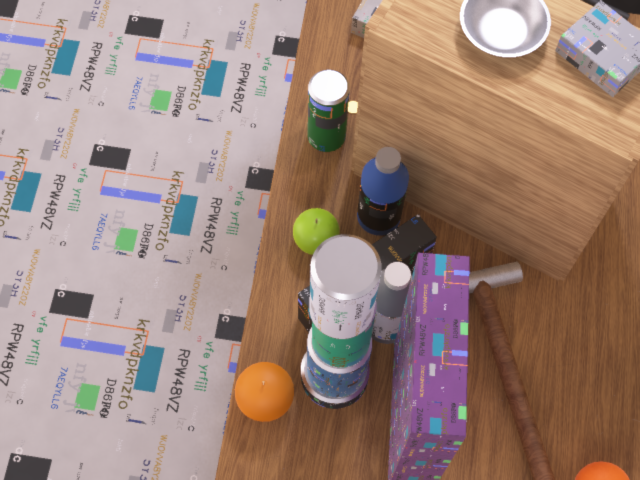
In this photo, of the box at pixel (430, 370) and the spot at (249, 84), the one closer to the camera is the box at pixel (430, 370).
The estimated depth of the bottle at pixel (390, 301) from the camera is 4.1 ft.
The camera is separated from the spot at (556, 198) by 4.1 ft.
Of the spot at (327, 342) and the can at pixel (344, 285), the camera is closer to the can at pixel (344, 285).
